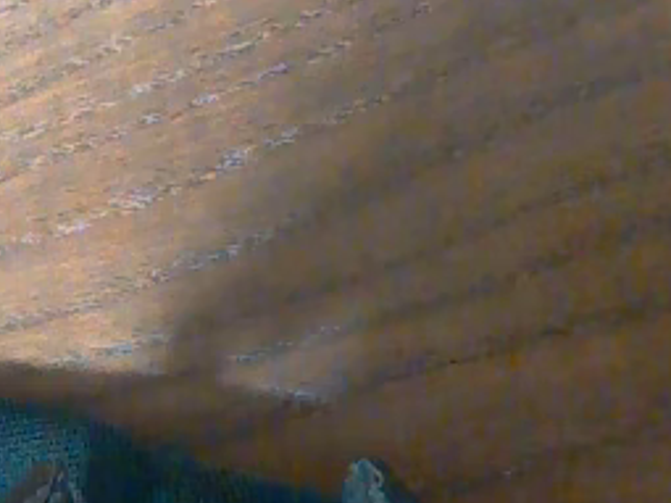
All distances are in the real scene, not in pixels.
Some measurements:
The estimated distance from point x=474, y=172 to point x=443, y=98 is 1cm.
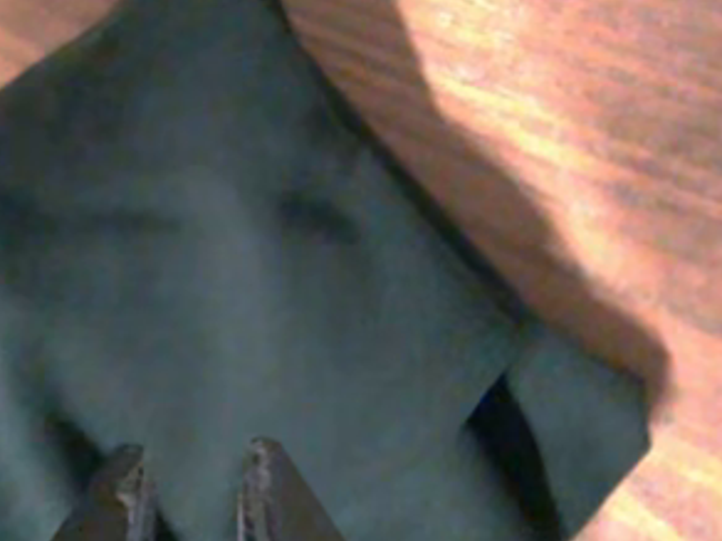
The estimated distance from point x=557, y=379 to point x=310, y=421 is 6cm.
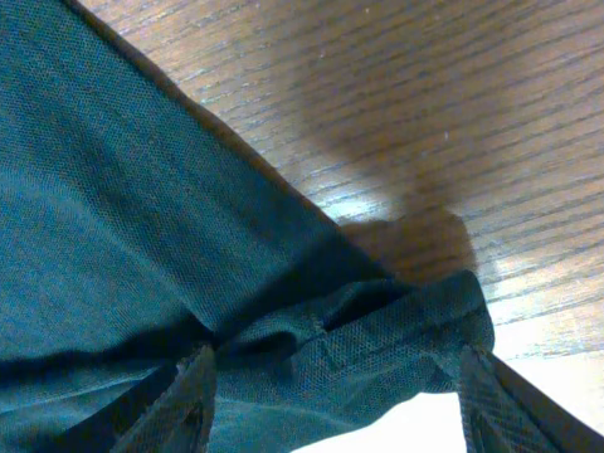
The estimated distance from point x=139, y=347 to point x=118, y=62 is 10cm.
